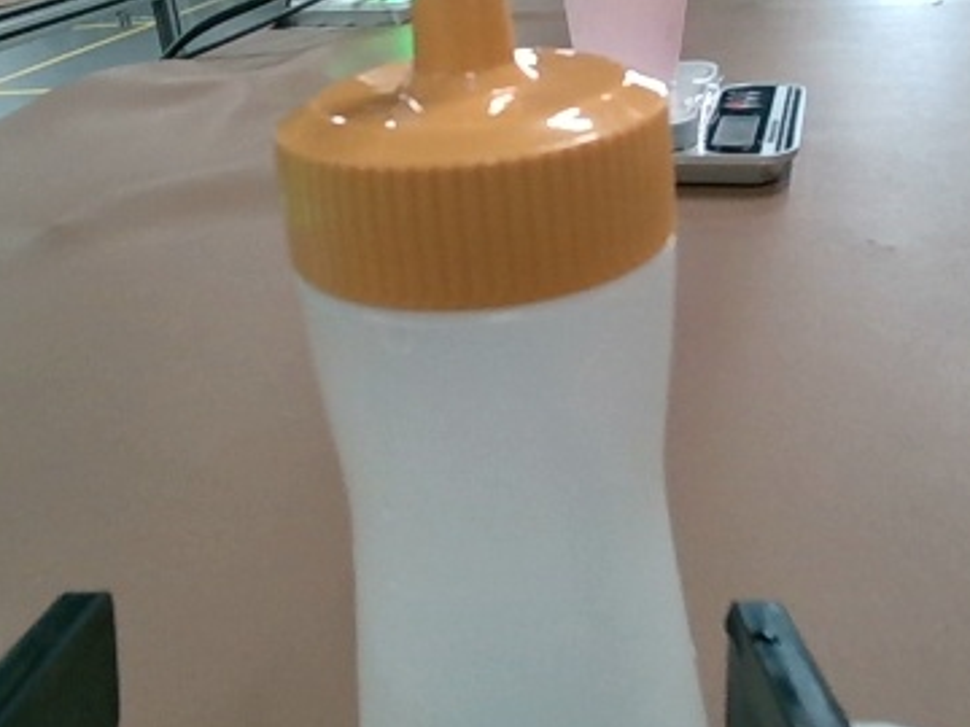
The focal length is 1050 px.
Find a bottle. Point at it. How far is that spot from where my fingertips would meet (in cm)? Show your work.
Where the fingertips would meet: at (431, 621), depth ≈ 16.4 cm
Bottle: at (494, 480), depth ≈ 13.2 cm
Ahead = object depth - fingertip depth = 13.2 - 16.4 = -3.2 cm
Right of the fingertips ≈ 1.0 cm
Down from the fingertips ≈ -3.0 cm
Distance = √(ahead² + right² + down²) = √((-3.2)² + 1.0² + (-3.0)²) = 4.5 cm
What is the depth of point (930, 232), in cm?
47.3
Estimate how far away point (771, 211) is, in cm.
51.5
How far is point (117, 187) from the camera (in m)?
0.65
